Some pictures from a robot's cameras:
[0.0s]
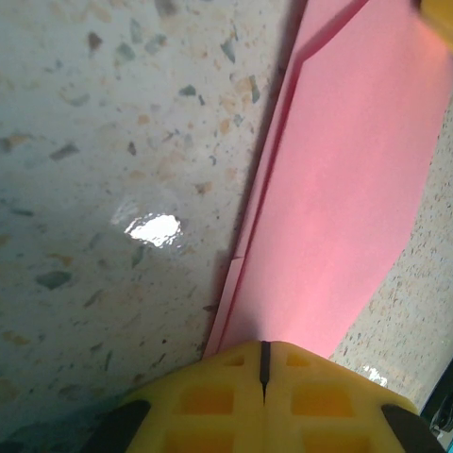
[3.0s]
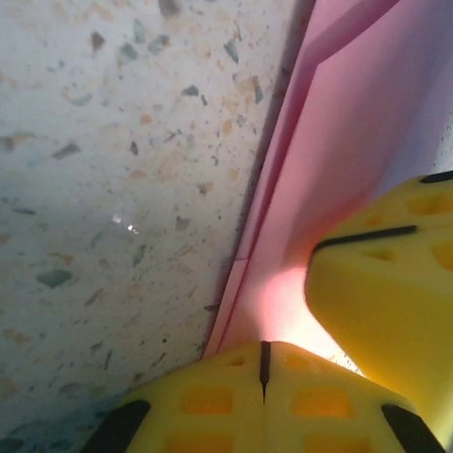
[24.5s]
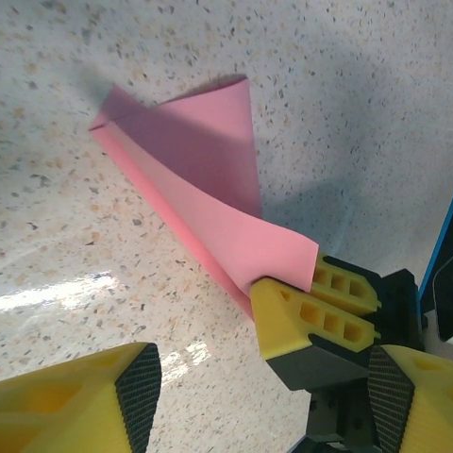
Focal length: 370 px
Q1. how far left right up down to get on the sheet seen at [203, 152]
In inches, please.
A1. 1.1 in to the left and 1.1 in up

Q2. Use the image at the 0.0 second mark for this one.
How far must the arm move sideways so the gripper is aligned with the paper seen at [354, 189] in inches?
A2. 1.0 in to the right

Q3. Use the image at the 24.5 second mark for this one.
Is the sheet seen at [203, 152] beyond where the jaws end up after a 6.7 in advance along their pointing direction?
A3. no

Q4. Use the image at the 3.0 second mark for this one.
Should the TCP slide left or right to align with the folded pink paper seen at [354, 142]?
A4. right

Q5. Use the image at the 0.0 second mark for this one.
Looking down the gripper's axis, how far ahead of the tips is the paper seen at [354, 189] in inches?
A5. 1.2 in

